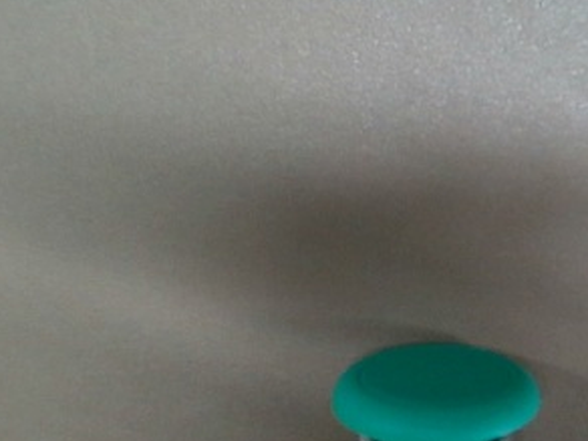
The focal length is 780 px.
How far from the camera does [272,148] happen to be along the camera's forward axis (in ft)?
0.547

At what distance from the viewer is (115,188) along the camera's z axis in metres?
0.176

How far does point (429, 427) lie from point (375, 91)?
0.224ft

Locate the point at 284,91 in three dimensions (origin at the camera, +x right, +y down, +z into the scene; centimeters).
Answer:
(-0.1, -2.7, 16.5)

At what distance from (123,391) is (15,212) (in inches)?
1.80

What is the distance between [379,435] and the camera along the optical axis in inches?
5.45

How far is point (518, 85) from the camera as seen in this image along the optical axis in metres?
0.153

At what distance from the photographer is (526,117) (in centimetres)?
15.4

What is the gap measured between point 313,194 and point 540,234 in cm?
4.8

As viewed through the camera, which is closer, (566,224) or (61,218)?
(566,224)

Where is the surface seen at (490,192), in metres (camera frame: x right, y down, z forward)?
(0.040, -0.006, 0.157)

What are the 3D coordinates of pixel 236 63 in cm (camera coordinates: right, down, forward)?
(-1.1, -3.2, 16.6)

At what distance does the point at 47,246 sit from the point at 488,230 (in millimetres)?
96

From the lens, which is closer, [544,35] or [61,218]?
[544,35]

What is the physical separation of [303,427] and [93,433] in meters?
0.048

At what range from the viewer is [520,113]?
0.154m

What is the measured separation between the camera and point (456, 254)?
0.160m

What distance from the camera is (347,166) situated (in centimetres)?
16.3

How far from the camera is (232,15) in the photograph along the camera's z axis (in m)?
0.165

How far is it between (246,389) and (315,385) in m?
0.015
